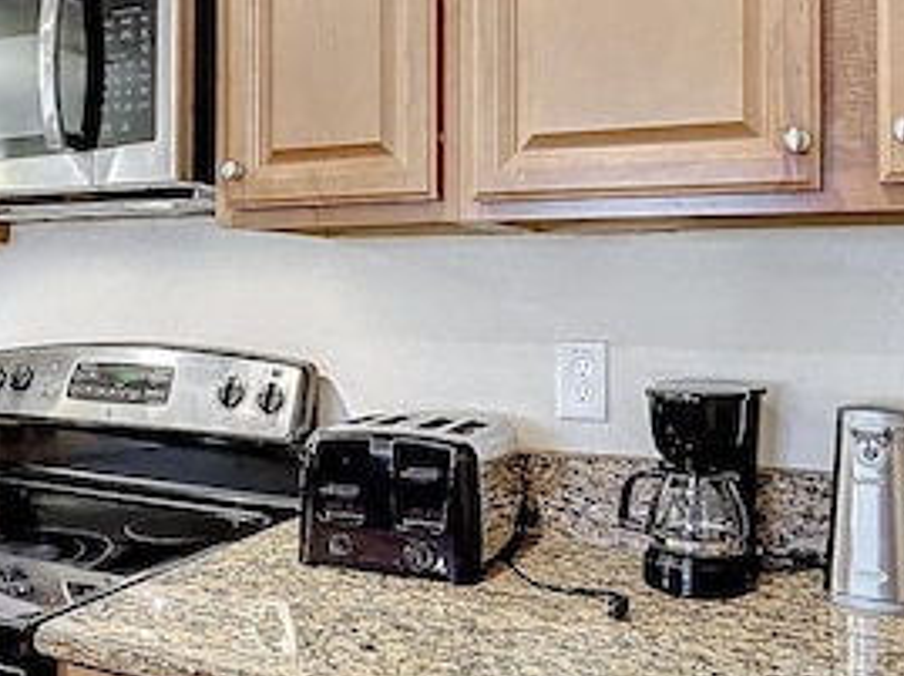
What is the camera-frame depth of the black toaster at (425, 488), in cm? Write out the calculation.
Opposite edges: (300, 498), (524, 498)
Actual span parallel to the image plane ≈ 30.9 cm
Span in pixels = 524 - 300 = 224 px
Focal length ≈ 1020 px
Depth = focal length · actual span / span in pixels = 1020 · 30.9 / 224 = 140.7 cm
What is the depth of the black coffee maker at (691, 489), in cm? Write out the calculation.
Opposite edges: (692, 380), (686, 598)
Actual span parallel to the image plane ≈ 28.0 cm
Span in pixels = √((692 - 686)² + (598 - 380)²) = 218 px
Depth = focal length · actual span / span in pixels = 1020 · 28.0 / 218 = 131.0 cm
